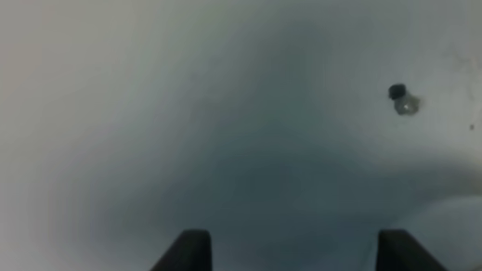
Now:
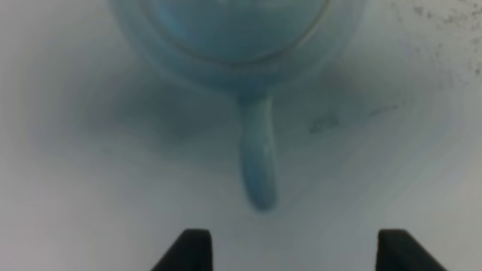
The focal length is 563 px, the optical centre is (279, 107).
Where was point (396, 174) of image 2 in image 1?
out of view
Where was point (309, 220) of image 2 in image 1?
out of view
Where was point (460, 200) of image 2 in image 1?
out of view
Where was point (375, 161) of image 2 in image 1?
out of view
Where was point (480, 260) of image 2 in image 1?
out of view
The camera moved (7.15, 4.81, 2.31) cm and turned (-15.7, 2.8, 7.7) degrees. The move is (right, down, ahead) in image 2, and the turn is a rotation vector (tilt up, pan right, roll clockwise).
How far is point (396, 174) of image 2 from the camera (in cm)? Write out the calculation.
In image 1: out of view, so can't triangulate
Depth ~ 21.8 cm
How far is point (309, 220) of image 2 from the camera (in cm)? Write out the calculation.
In image 1: out of view, so can't triangulate
Depth ~ 22.2 cm
